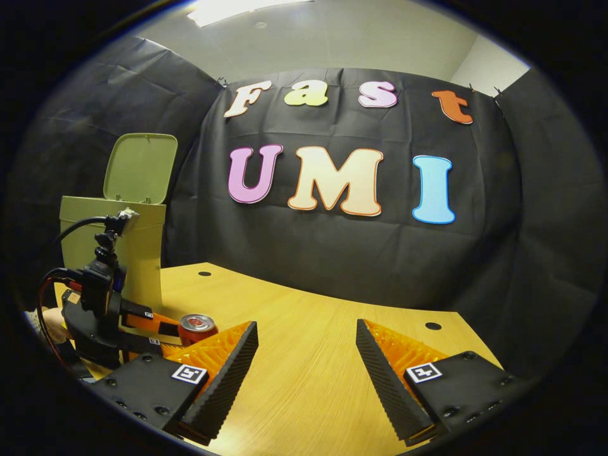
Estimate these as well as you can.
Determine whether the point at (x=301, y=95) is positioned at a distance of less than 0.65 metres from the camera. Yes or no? no
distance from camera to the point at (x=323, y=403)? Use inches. 7.1 inches
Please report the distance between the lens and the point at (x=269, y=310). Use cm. 50.6 centimetres
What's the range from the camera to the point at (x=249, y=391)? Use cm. 19.1 centimetres
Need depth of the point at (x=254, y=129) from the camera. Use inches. 35.9 inches
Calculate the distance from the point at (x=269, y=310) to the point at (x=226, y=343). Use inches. 17.4 inches
